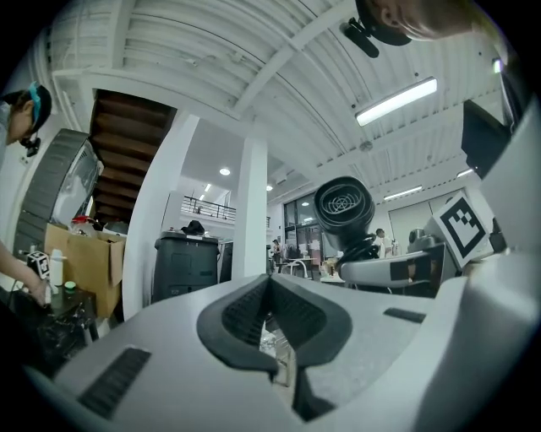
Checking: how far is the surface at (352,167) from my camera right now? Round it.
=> That's 232 centimeters.
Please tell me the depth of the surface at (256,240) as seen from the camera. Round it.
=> 102 centimeters or so.
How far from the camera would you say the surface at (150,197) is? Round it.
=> It's about 78 centimeters away.
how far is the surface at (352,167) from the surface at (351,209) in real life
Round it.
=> I'd say 295 centimeters.
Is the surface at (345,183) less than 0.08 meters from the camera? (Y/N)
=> N.
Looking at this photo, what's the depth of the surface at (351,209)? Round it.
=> The depth is 12 centimeters.
